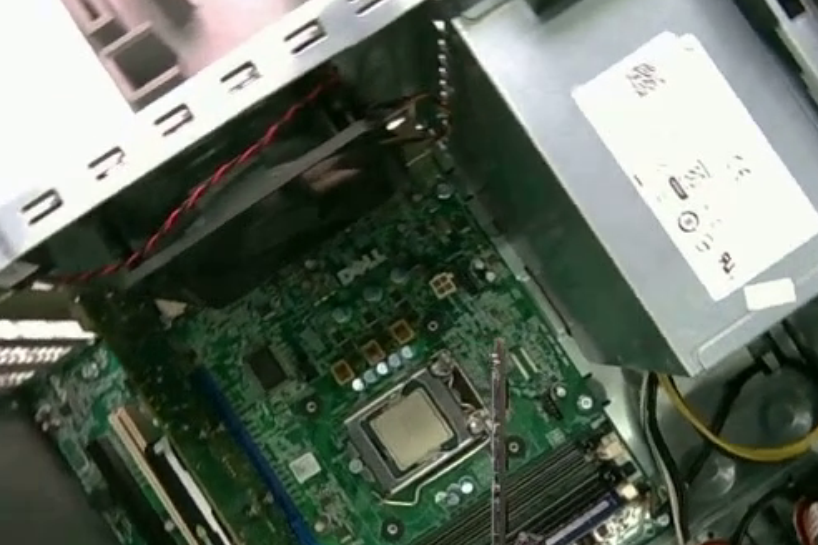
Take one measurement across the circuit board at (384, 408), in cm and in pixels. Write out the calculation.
Physical span ≈ 24.6 cm
Edge pixels: (110, 521), (555, 339)
Span in the image = √((555 - 110)² + (521 - 339)²) = 481 px
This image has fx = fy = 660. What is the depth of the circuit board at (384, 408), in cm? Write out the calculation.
Distance = focal length · physical span / span in the image = 660 · 24.6 / 481 = 33.8 cm
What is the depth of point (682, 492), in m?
0.333
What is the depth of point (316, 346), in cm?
34.0
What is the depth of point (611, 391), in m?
0.352
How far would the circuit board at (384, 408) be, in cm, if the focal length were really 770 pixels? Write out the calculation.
Distance = focal length · physical span / span in the image = 770 · 24.6 / 481 = 39.4 cm
